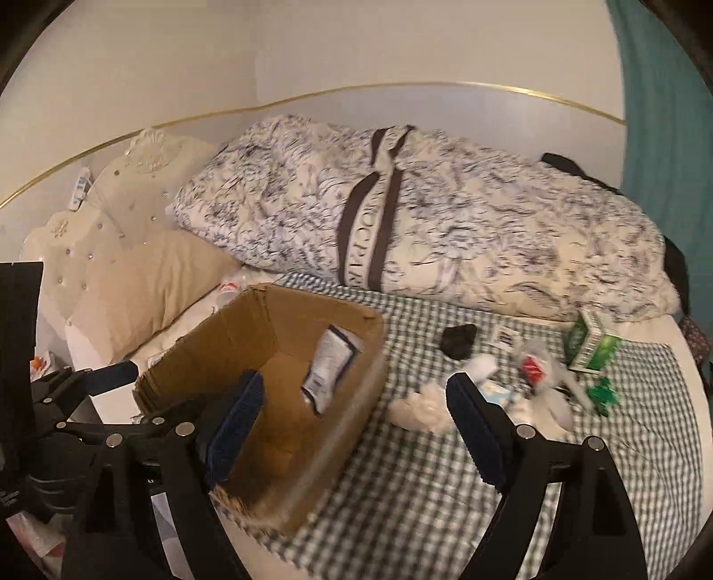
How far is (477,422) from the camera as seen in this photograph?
0.079 meters

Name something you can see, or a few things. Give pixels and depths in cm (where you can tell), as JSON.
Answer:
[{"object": "white wad", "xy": [424, 406], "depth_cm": 34.2}, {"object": "green box", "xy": [593, 346]}]

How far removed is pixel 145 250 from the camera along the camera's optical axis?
628mm

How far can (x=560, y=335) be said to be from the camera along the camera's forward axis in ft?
1.501

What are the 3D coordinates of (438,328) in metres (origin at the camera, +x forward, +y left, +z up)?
(0.521, -0.161, -0.055)

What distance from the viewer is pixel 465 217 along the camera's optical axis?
0.565 m

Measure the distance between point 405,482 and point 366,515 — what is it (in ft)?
0.214

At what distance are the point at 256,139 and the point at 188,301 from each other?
683 mm

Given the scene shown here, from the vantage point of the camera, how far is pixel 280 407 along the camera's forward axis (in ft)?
1.290

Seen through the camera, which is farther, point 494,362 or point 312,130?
point 312,130

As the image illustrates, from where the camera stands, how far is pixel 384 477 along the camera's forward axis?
0.972 ft

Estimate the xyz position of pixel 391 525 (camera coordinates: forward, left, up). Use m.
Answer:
(0.239, -0.040, -0.264)

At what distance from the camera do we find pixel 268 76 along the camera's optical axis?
4.122 feet

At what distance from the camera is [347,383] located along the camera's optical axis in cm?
26.0

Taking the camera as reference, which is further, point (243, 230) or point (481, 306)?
point (243, 230)

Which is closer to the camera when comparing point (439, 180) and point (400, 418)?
point (400, 418)

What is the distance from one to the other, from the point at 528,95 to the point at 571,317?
101.7 cm

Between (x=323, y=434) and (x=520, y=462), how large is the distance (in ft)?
0.650
